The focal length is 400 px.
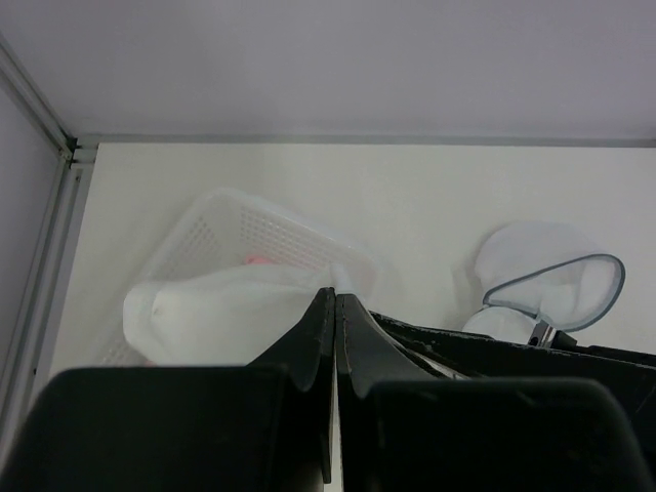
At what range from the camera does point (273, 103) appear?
0.66 meters

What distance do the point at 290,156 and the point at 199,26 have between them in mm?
241

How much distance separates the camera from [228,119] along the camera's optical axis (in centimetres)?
68.0

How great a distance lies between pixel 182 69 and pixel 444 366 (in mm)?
595

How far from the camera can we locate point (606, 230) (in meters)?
0.69

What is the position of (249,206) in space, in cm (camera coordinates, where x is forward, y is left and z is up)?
(52.6, 11.0, 5.3)

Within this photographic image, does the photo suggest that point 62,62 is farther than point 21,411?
Yes

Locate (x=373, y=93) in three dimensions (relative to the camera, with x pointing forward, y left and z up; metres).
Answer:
(0.656, -0.066, 0.251)

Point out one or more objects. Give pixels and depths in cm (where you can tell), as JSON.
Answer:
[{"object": "laundry bag", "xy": [559, 281], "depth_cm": 59.5}, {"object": "bra", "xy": [221, 314]}, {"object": "clear bin", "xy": [206, 231]}]

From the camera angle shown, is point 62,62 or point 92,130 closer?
point 62,62

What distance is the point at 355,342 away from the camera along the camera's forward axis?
92 millimetres

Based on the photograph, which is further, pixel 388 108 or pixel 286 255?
pixel 388 108

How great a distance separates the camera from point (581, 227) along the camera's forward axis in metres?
0.69

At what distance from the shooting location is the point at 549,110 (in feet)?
2.38

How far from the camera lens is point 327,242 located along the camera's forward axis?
51.6 cm

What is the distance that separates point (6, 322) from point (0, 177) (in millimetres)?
199

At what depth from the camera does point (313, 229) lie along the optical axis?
1.687 ft

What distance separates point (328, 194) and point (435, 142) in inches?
9.51
